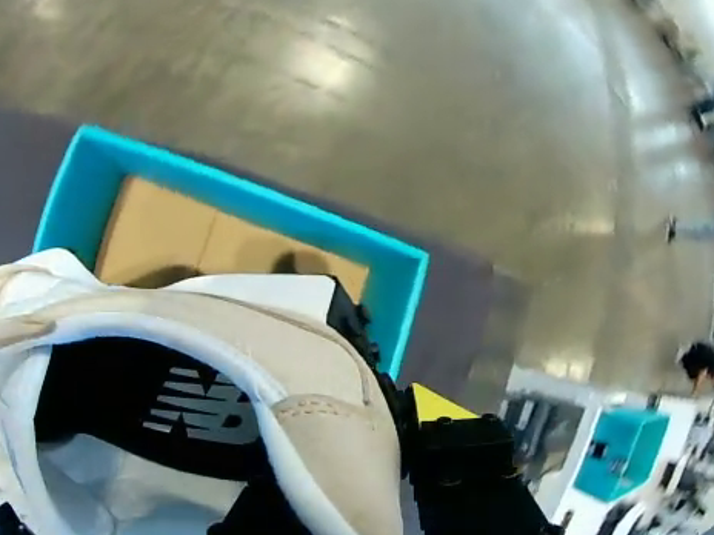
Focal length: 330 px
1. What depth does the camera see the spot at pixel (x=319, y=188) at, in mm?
1233 millimetres.
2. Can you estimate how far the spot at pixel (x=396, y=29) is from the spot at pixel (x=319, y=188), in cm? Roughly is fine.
They're about 101 centimetres apart.
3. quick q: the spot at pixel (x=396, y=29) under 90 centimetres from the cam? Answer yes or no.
no
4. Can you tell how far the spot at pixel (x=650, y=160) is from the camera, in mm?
The camera is 2351 millimetres from the spot at pixel (x=650, y=160).
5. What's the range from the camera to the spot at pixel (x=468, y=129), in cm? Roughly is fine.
Roughly 147 centimetres from the viewpoint.
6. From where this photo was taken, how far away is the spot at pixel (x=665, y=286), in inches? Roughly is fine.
Around 93 inches.
